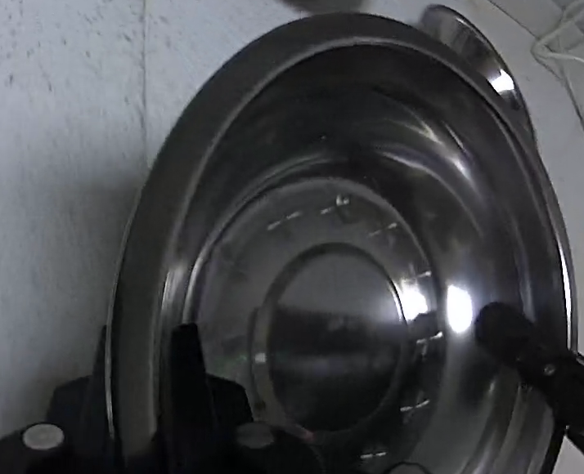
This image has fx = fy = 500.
Operator: Locate a large steel basin and estimate the distance from the camera (cm).
Robot: (344, 279), 17.4 centimetres
Operator: Guess how far pixel (406, 165) is from the lens. In cm, please. Reply in plain English.
Robot: Measured from the camera, pixel (406, 165) is 16.9 centimetres away.
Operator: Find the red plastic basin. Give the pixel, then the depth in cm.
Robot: I can't see the red plastic basin here.
Operator: Of the two, pixel (396, 160) and pixel (559, 32), which one is farther back? Reply in plain English.
Robot: For pixel (396, 160) versus pixel (559, 32), the deeper object is pixel (559, 32).
